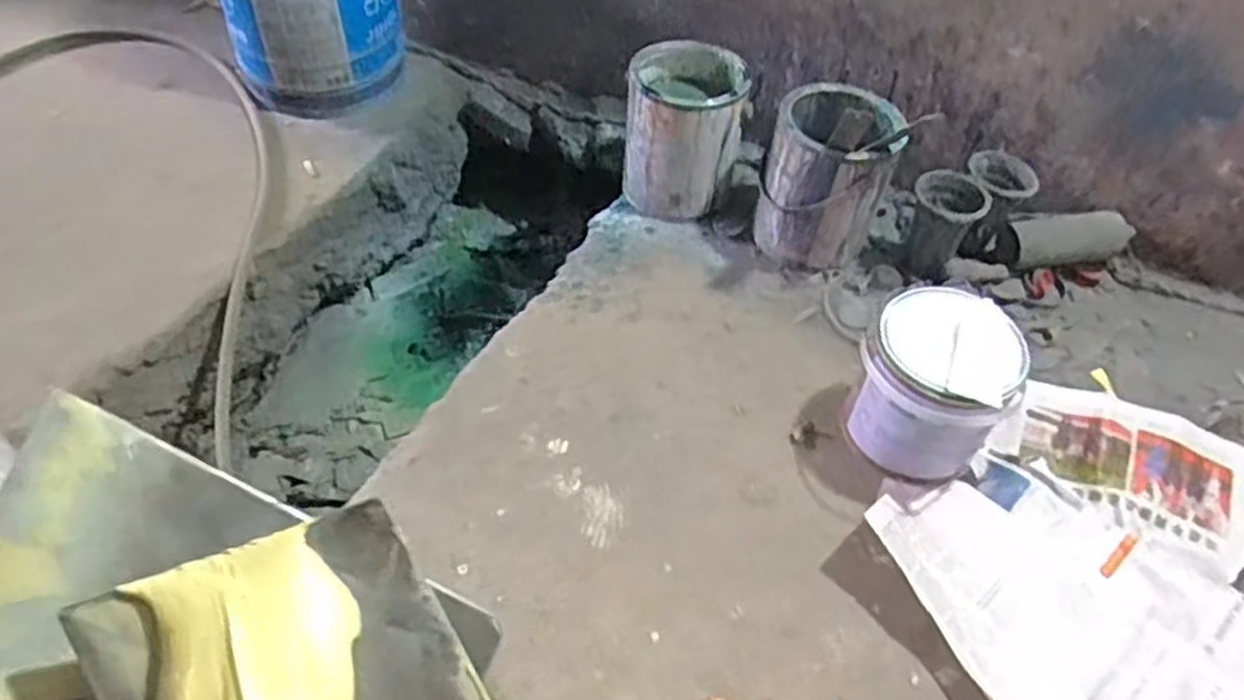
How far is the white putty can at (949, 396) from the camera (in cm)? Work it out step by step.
Edge pixels: (937, 286), (937, 483)
Physical size ~ 21.6 cm
Size in the image = 483 - 286 = 197 px
Focal length ~ 840 px
Depth = focal length * physical size / size in the image = 840 * 21.6 / 197 = 92.1 cm
